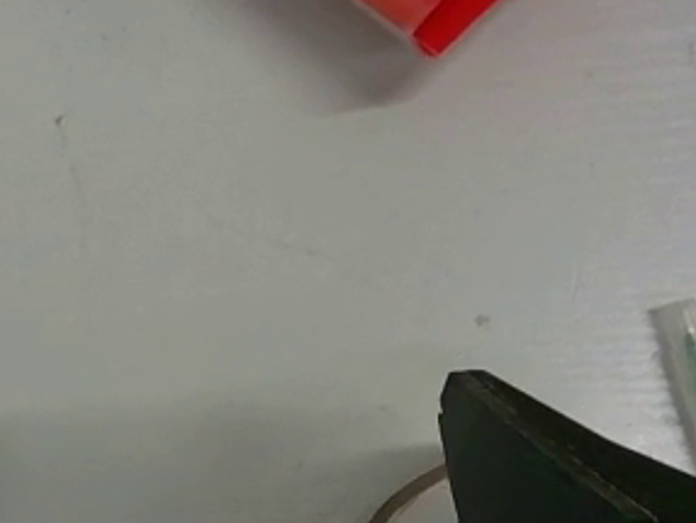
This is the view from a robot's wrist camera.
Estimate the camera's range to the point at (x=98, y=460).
233 mm

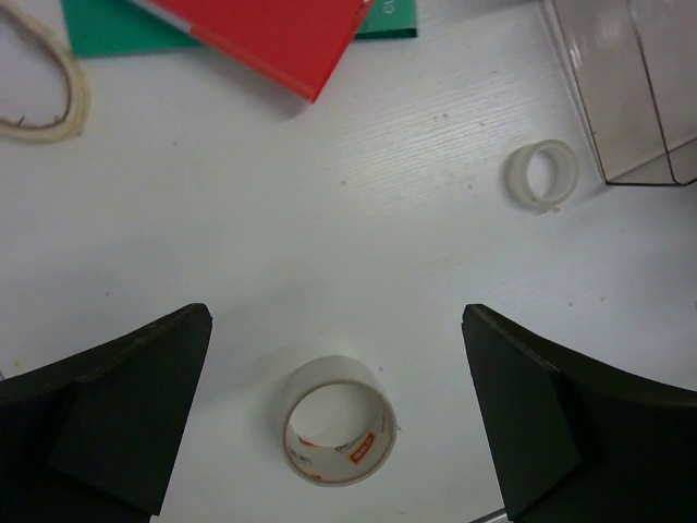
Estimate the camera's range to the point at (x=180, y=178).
305 mm

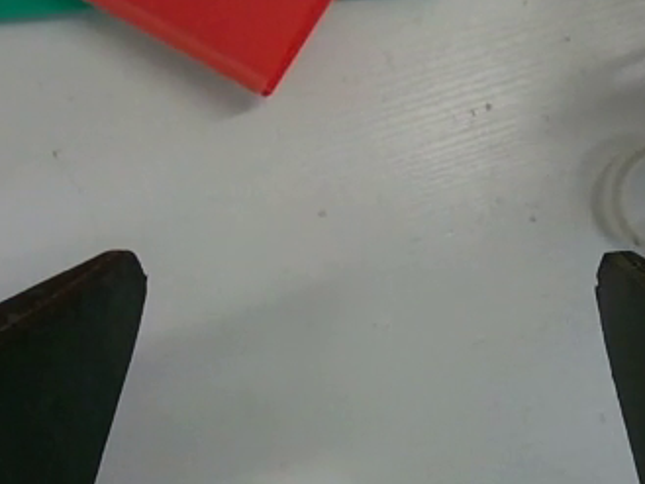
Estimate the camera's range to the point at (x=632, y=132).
361 mm

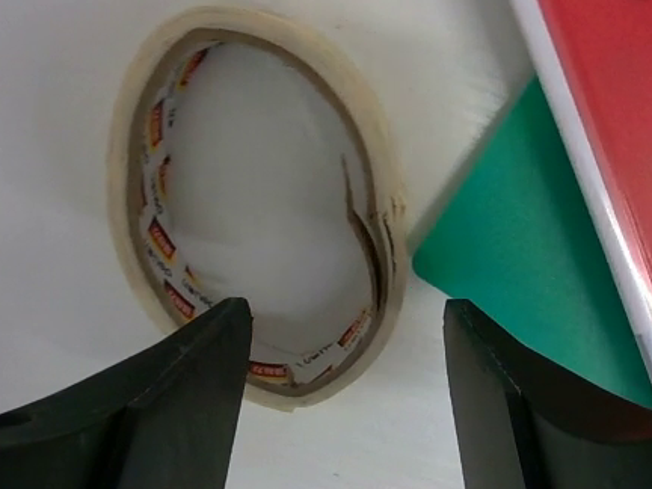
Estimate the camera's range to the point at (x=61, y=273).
181 mm

